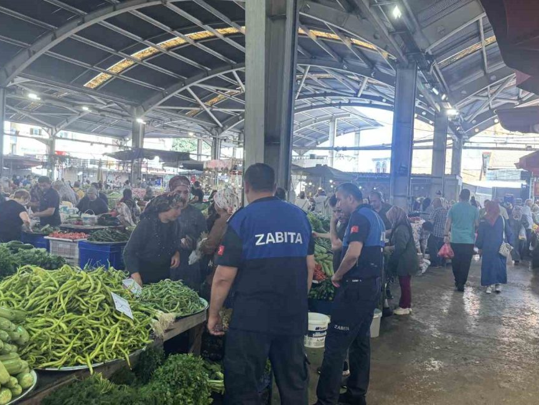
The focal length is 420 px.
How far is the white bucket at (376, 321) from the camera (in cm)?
539.1
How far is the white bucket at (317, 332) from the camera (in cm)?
445.7
